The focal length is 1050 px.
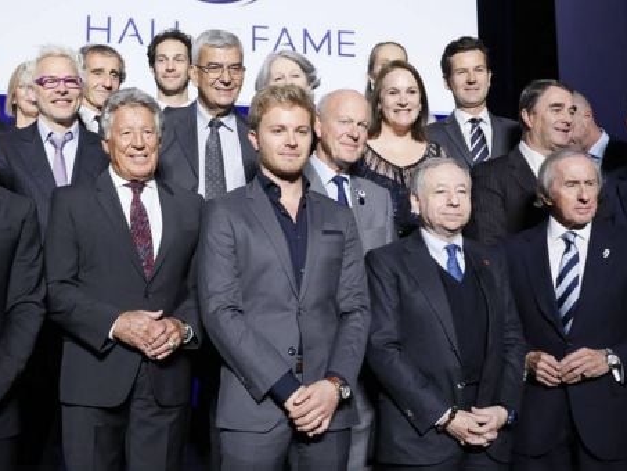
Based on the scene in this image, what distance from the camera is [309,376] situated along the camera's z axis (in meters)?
2.94

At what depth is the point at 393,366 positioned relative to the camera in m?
3.12

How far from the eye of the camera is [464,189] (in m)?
3.31

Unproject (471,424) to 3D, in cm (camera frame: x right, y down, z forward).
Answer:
(46, 55, 308)

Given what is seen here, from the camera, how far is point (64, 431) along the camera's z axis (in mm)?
3128

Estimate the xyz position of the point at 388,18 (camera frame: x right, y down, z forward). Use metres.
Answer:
(0.40, -1.16, 5.63)

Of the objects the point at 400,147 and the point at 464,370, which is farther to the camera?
the point at 400,147

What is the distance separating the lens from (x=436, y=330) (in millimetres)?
3161

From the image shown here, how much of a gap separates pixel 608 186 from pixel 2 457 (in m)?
2.49

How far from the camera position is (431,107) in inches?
221

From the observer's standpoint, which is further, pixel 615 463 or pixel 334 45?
pixel 334 45

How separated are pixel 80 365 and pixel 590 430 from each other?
1586 millimetres

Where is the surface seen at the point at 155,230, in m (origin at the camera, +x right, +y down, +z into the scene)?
(-0.49, -0.02, 3.24)

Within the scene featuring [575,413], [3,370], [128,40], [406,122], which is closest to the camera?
[3,370]

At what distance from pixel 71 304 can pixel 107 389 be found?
28 cm

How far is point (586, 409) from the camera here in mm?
3317

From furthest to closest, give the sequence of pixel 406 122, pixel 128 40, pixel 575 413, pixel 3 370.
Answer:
pixel 128 40
pixel 406 122
pixel 575 413
pixel 3 370

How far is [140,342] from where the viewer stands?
304 centimetres

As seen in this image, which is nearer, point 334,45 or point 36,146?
point 36,146

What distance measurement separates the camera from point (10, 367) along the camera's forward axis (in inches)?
112

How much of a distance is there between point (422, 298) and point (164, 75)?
1.71 metres

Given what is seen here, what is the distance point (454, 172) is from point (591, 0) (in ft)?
10.5

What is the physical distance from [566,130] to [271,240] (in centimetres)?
155
